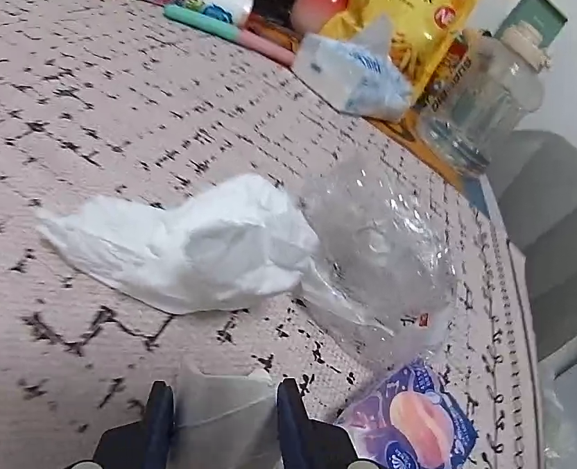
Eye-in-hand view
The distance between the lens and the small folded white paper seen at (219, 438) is 0.110 meters.
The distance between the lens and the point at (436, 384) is 0.186 meters.
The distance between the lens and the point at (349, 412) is 0.153 meters.
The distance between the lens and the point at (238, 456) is 0.113 meters.
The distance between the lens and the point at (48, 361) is 0.120 meters.
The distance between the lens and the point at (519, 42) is 0.453 meters.
